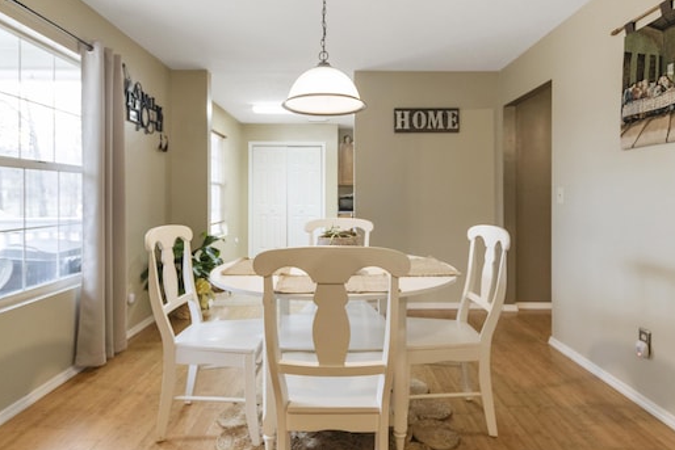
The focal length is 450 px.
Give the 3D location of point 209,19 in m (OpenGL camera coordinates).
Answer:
(-0.90, 1.45, -3.23)

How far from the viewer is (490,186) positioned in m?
4.41

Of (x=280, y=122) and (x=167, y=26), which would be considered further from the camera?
(x=280, y=122)

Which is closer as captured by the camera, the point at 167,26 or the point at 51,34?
the point at 51,34

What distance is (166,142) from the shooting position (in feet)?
14.0

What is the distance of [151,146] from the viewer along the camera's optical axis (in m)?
3.98

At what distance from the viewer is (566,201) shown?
10.3ft

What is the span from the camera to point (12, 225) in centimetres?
241

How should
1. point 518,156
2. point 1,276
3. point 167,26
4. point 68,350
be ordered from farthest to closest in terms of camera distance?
point 518,156, point 167,26, point 68,350, point 1,276

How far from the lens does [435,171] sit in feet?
14.5

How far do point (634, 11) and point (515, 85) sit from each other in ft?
5.33

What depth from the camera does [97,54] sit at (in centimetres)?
288

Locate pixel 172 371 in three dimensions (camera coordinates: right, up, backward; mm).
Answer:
(-718, -644, -1975)

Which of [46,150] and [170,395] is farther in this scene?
[46,150]

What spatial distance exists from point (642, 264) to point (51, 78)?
354 centimetres

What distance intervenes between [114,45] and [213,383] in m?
2.55

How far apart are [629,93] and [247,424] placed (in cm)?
261

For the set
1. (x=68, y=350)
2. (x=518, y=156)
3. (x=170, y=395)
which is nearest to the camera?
(x=170, y=395)

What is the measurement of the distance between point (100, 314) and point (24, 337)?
0.48 meters

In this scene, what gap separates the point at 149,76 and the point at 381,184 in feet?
7.53

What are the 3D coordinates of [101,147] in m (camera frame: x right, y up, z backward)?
(-1.47, 0.48, -2.87)

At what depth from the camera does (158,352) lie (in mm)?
3227

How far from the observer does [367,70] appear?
439cm
